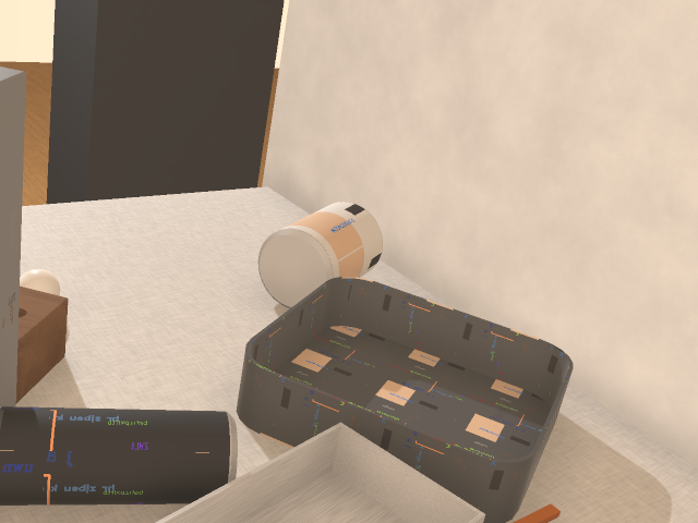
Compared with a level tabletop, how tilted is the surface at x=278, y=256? Around 90°
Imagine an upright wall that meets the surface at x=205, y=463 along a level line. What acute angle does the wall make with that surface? Around 30°
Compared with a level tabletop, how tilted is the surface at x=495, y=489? Around 90°
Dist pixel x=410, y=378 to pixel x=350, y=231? Around 155 millimetres
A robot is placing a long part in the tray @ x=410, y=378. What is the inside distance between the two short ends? Around 200 millimetres
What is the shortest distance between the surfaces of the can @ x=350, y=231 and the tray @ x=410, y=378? Around 8 millimetres
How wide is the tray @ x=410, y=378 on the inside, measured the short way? Around 179 millimetres
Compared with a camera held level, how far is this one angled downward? Around 23°
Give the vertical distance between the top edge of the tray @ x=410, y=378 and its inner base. Around 46 millimetres
